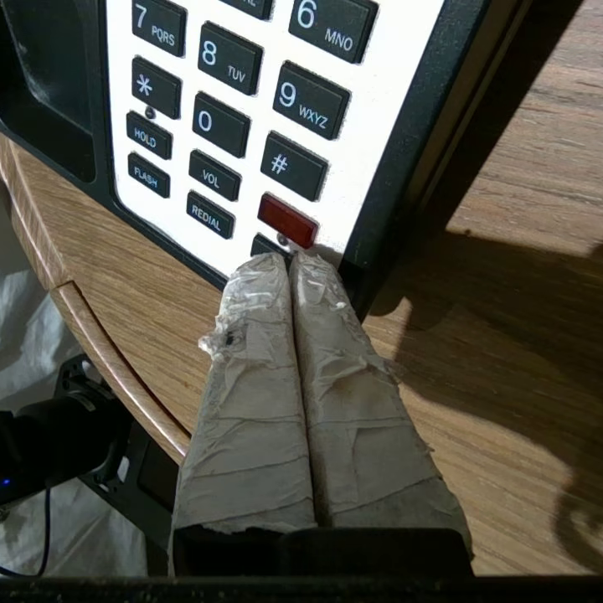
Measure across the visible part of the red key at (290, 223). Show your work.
True size ≈ 1.4 cm
Edges: (260, 204), (315, 239)
Size in the image = √((315 - 260)² + (239 - 204)²) = 65 px
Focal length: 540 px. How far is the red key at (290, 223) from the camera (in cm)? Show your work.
Depth = focal length · true size / size in the image = 540 · 1.4 / 65 = 11.6 cm
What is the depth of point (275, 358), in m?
0.092
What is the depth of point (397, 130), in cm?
8.8
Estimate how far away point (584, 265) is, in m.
0.113
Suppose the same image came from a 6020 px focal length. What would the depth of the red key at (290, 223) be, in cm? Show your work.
Depth = focal length · true size / size in the image = 6020 · 1.4 / 65 = 129.7 cm
